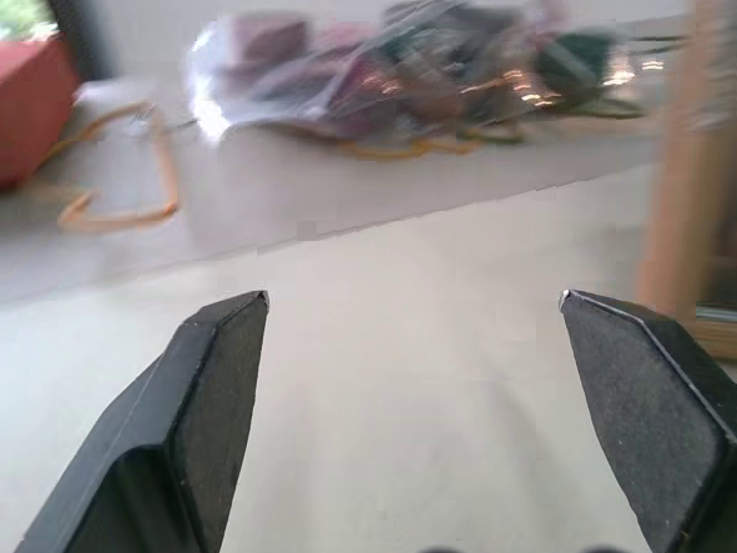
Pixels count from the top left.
Prompt: Which object, pixel <190, 468> or pixel <543, 83>, has more distance to the camera?
A. pixel <543, 83> B. pixel <190, 468>
Response: A.

Prompt: Could you estimate how far pixel <241, 61> is from the camera?
A. 38.3 cm B. 70.2 cm C. 20.9 cm D. 11.4 cm
Response: A.

Prompt: How far does pixel <475, 122> lie from the point of view of this shot?
A. 91.7 cm B. 57.1 cm C. 35.6 cm
Response: C.

